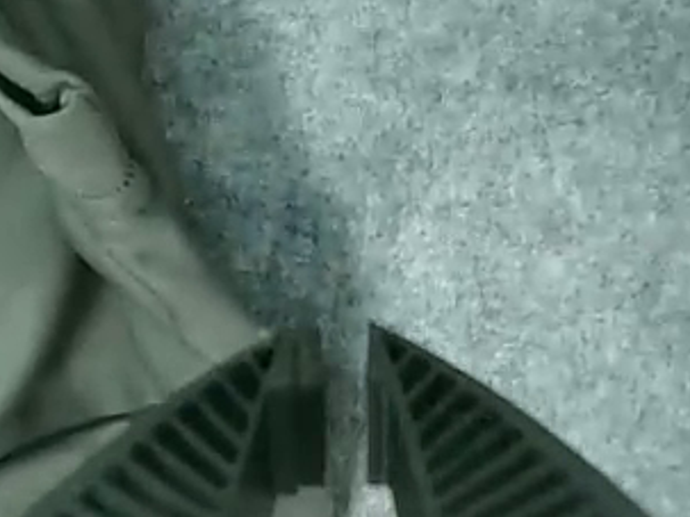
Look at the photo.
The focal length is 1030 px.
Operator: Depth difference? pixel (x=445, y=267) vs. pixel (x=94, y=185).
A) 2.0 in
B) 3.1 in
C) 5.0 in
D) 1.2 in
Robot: A
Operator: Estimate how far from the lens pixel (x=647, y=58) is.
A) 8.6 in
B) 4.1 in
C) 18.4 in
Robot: A
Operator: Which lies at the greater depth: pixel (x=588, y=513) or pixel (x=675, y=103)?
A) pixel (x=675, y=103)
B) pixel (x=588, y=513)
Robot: A
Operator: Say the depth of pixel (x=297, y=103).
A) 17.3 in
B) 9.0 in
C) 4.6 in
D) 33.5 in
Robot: B
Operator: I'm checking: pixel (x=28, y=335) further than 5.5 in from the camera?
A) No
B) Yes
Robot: B
